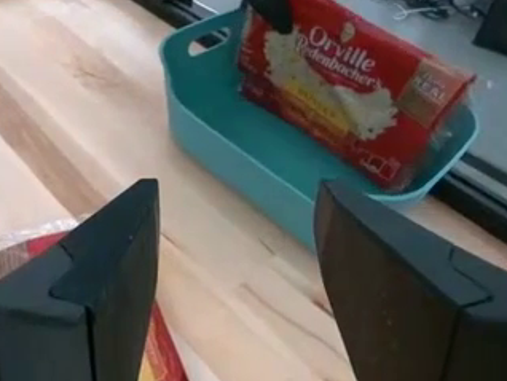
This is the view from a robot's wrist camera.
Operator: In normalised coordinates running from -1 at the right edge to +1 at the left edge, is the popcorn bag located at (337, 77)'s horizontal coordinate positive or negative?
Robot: Negative
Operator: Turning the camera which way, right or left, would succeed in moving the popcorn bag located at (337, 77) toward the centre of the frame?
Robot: Right
